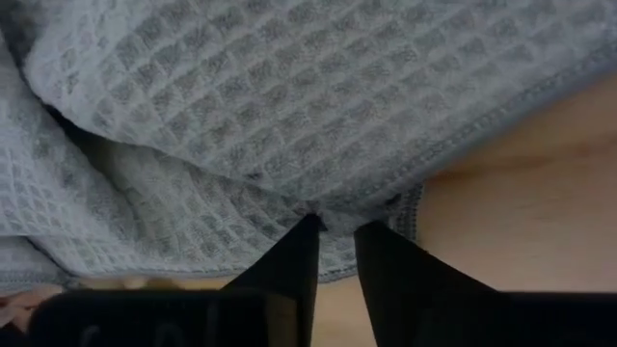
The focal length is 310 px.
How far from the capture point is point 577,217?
8.9 centimetres

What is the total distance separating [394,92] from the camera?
0.083 metres

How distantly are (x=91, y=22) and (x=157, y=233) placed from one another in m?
0.077

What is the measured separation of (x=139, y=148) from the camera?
11.6cm

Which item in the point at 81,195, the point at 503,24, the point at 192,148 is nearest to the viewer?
the point at 503,24

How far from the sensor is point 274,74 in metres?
0.082

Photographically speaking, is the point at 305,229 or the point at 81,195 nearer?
the point at 305,229

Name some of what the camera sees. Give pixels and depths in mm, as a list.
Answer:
- grey towel (241, 125): 89 mm

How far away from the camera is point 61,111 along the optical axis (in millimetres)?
98

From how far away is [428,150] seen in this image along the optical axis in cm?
8.9

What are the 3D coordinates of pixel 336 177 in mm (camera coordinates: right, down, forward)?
(8, 0, 96)

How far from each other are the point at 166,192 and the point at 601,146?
135 mm

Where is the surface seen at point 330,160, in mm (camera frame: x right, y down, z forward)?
(6, -5, 93)

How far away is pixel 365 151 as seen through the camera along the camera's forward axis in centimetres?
9.1

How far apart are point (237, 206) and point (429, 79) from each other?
2.96 inches

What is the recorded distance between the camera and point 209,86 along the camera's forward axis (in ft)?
0.275

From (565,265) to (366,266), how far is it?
6.5cm

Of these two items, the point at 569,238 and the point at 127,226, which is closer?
the point at 569,238
